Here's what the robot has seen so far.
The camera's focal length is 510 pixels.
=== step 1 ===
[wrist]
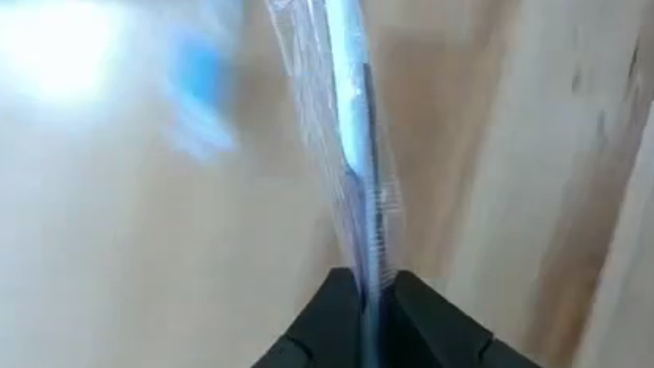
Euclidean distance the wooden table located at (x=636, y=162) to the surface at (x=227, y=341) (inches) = 5.8
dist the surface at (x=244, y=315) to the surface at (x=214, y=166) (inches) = 2.3
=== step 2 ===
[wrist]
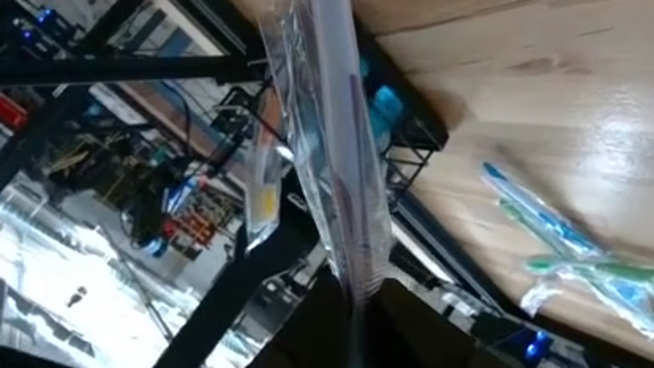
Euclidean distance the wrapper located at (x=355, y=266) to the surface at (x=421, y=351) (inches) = 1.2
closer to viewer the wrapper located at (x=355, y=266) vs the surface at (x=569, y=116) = wrapper located at (x=355, y=266)
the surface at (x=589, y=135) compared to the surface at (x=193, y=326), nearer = surface at (x=589, y=135)
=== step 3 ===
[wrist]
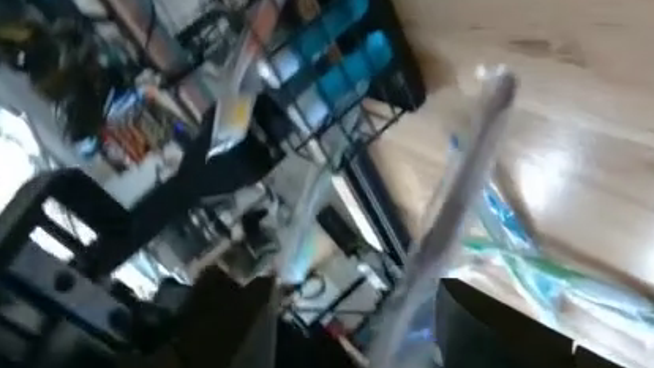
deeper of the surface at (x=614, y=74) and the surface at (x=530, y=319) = surface at (x=614, y=74)
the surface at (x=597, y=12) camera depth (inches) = 9.7
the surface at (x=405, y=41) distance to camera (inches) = 15.4
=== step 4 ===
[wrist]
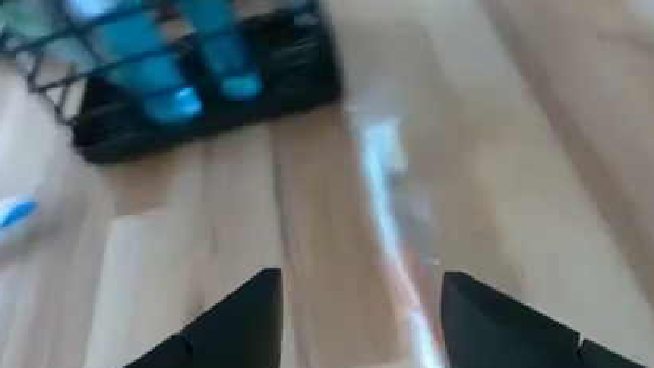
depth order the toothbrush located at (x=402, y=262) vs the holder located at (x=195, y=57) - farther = holder
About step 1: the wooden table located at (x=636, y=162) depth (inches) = 5.9
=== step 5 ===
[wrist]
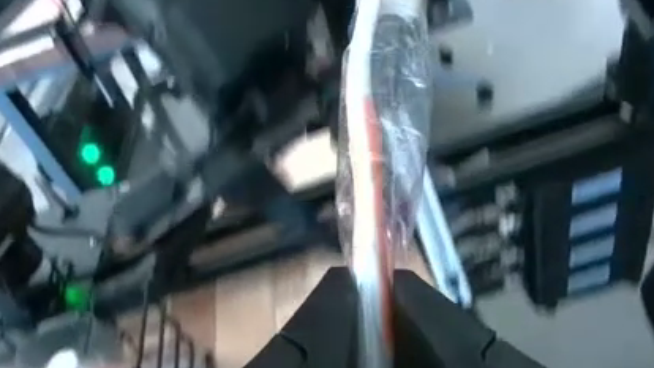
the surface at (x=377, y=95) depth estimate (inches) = 4.6
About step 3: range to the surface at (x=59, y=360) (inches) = 5.5
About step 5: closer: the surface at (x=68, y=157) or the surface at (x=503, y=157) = surface at (x=503, y=157)
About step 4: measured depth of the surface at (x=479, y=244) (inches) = 8.1
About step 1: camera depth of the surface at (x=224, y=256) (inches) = 7.5
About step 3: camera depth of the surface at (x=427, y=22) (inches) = 14.1
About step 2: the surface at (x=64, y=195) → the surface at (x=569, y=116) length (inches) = 115.2
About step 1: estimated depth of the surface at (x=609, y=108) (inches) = 6.2
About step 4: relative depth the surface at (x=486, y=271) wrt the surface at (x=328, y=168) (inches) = -2.1
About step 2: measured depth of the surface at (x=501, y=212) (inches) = 19.6
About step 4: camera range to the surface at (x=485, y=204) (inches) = 8.5
